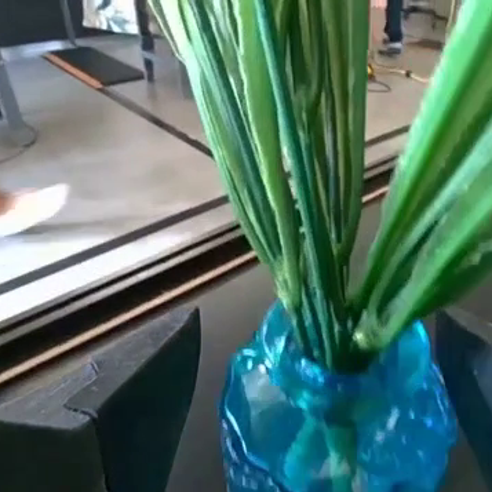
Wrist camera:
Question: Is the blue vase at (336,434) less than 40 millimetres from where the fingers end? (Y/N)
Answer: Y

